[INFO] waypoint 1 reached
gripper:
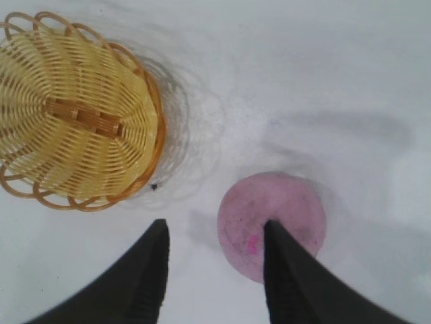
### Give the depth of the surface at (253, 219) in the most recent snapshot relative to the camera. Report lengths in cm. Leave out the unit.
19.7

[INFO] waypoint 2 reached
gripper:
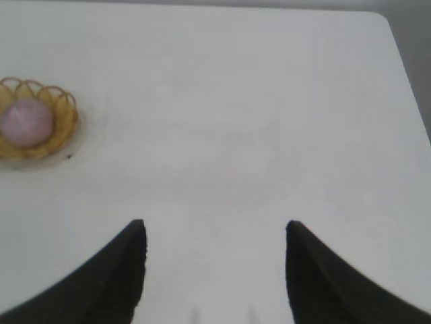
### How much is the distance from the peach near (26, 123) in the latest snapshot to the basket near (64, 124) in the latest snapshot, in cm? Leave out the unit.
4.6

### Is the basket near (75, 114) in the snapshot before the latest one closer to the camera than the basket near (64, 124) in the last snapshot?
yes

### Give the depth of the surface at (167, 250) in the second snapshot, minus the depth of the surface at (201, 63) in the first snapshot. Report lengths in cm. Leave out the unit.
12.7

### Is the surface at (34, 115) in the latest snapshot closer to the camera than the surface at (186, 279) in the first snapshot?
no

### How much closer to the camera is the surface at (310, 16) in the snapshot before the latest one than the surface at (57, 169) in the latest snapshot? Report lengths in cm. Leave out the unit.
20.9

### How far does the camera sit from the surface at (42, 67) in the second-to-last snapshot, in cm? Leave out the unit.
27.3

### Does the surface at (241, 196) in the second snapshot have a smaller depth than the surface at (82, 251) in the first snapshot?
no

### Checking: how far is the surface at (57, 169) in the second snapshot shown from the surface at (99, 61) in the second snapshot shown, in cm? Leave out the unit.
20.0

